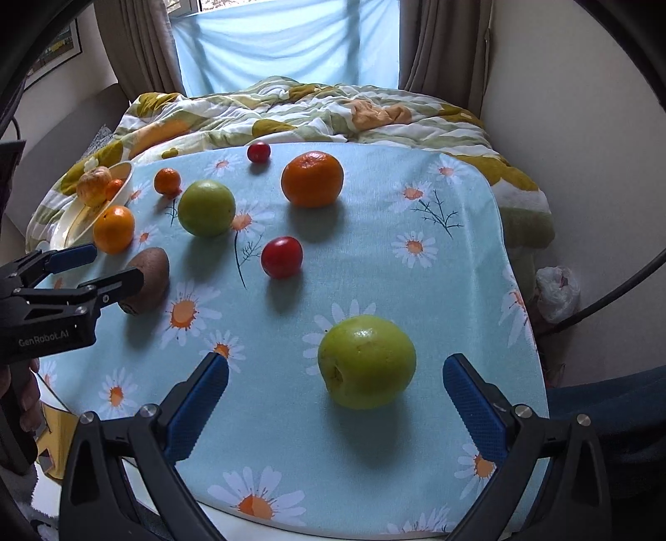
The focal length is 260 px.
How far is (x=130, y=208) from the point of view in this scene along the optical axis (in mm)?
271

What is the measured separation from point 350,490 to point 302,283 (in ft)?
0.498

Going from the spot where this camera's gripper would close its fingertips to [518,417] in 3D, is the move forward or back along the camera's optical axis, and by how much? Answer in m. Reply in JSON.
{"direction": "back", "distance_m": 0.071}

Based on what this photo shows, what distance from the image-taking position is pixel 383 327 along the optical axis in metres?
0.128

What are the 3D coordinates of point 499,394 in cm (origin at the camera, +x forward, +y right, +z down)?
(7.2, 6.0, 4.0)

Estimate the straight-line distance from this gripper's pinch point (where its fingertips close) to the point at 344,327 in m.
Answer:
0.015

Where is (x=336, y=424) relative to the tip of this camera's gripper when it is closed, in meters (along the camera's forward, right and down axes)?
(0.012, 0.001, 0.050)

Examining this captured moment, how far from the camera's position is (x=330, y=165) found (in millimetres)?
209

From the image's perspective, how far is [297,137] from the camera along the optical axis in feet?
1.731

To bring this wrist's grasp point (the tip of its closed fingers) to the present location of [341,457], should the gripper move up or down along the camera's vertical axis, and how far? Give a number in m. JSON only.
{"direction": "down", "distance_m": 0.069}

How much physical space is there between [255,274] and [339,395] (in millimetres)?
122

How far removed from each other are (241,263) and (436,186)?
22.0cm

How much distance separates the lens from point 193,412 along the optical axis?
0.073 m

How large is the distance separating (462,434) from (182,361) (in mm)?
205

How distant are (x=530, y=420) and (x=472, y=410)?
2.6 centimetres

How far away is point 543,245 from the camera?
14.81 inches

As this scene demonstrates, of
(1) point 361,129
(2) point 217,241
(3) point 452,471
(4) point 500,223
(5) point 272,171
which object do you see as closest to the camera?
(3) point 452,471

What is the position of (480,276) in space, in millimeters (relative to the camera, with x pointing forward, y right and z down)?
(184, 119, -7)

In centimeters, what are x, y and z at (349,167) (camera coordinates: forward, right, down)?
(27.6, 1.8, -13.7)

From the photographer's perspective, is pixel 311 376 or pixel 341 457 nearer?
pixel 341 457

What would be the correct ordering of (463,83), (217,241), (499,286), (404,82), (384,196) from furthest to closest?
(404,82), (463,83), (384,196), (217,241), (499,286)

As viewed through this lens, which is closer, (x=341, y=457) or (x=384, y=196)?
(x=341, y=457)

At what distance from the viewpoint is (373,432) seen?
0.451 feet

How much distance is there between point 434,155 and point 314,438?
34.2 centimetres

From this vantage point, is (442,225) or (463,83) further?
(463,83)

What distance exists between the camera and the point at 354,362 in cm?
11.6

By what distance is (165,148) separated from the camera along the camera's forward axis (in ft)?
2.095
